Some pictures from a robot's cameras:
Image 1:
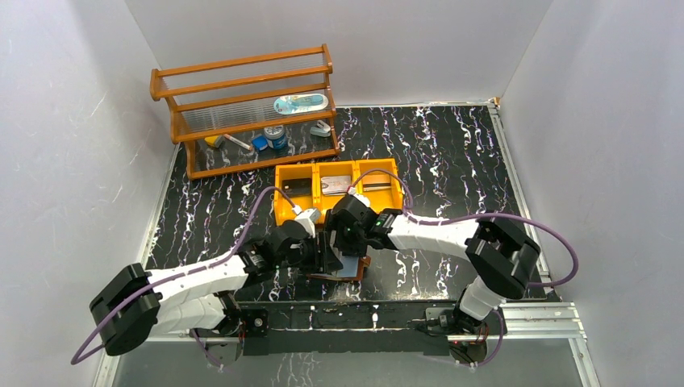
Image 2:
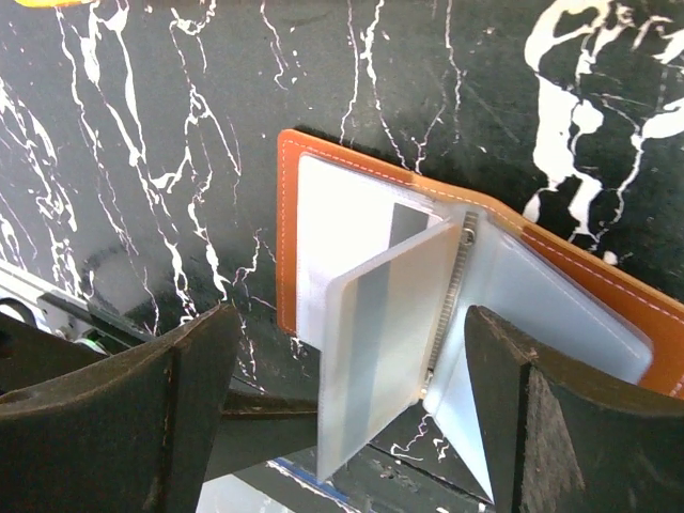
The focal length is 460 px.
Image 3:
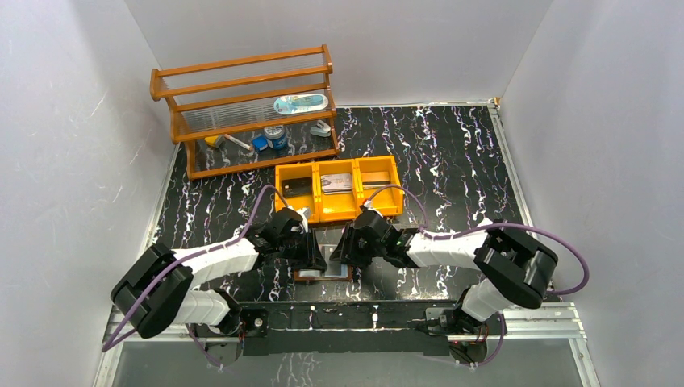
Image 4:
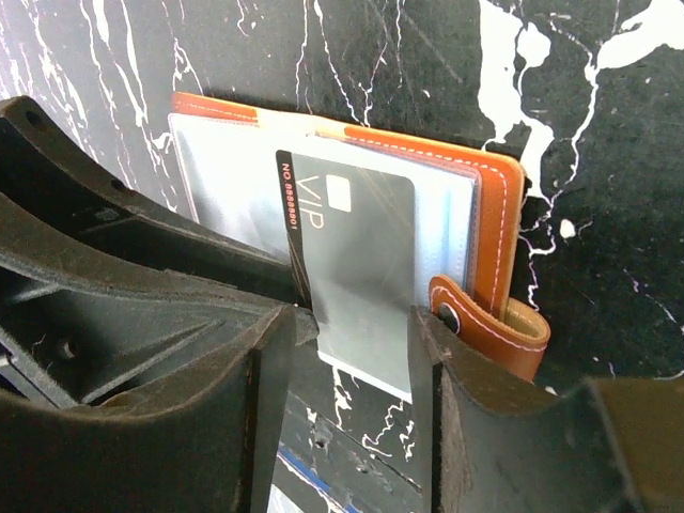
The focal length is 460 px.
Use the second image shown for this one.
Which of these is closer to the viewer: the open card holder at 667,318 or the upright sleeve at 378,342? the open card holder
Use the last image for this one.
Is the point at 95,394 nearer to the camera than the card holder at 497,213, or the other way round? the card holder at 497,213
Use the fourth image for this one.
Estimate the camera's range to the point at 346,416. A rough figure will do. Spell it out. twenty-three centimetres
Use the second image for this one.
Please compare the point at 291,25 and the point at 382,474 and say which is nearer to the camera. the point at 291,25
